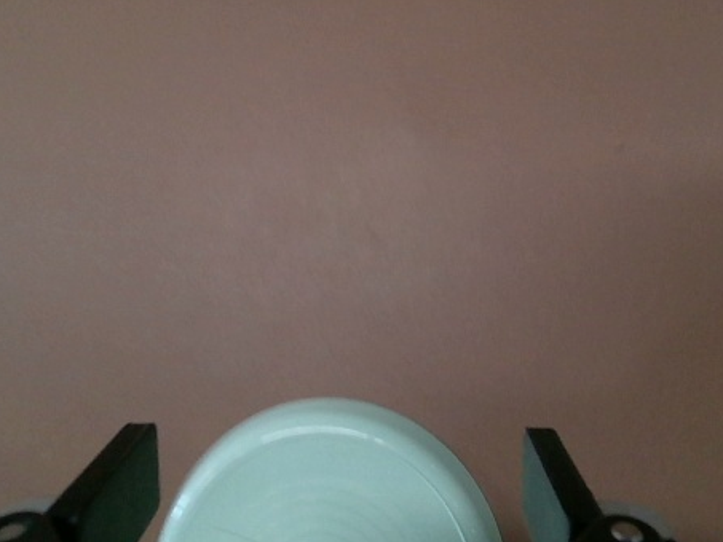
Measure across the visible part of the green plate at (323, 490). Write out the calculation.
Real span ≈ 14.6 cm
Edge pixels: (182, 490), (479, 490)
Span in pixels = 479 - 182 = 297 px
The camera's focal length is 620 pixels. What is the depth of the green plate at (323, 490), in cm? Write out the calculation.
Depth = focal length × real span / span in pixels = 620 × 14.6 / 297 = 30.5 cm
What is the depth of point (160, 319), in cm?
35.2
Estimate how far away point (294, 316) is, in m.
0.344
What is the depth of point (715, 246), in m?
0.327
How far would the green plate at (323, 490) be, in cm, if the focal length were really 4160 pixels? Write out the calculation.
Depth = focal length × real span / span in pixels = 4160 × 14.6 / 297 = 204.5 cm
